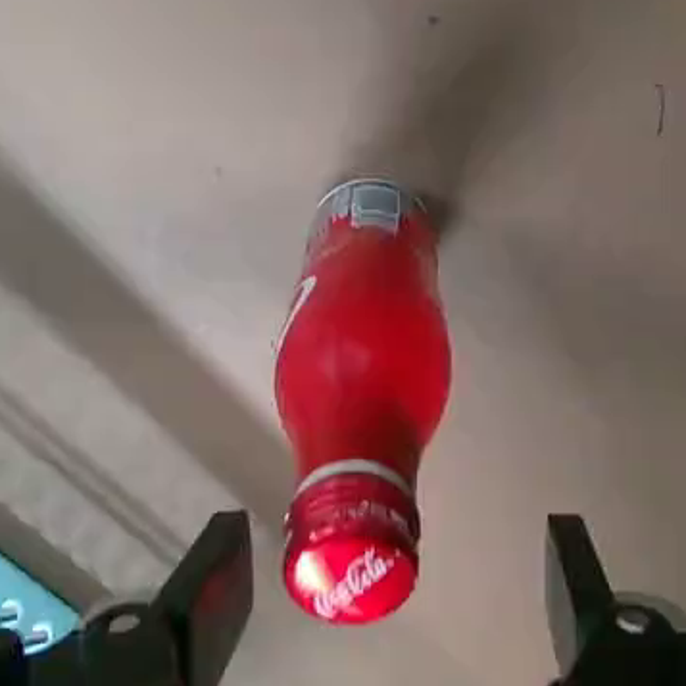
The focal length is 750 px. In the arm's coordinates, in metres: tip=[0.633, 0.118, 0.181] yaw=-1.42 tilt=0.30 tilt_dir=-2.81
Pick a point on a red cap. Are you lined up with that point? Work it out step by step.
Red cap: at (350, 575)
Spot straight below the gripper: (402, 538)
Offset right in the image: about -0.010 m
Offset up in the image: about 0.000 m
Image right, in the arm's axes = (cos(yaw), sin(yaw)) = (cos(-1.42), sin(-1.42)) = (0.150, -0.989)
Image up, in the arm's axes = (-sin(yaw), cos(yaw)) = (0.989, 0.150)
Move = offset right * image right + offset up * image up = -0.010 * (0.150, -0.989) + 0.000 * (0.989, 0.150) = (-0.002, 0.010) m
Goal = tip + move = (0.633, 0.118) + (-0.002, 0.010) = (0.631, 0.128) m
Length of the move = sqrt((-0.002)^2 + 0.010^2) = 0.010 m
Lined up (within 0.02 m)? 0.010 < 0.02, so yes
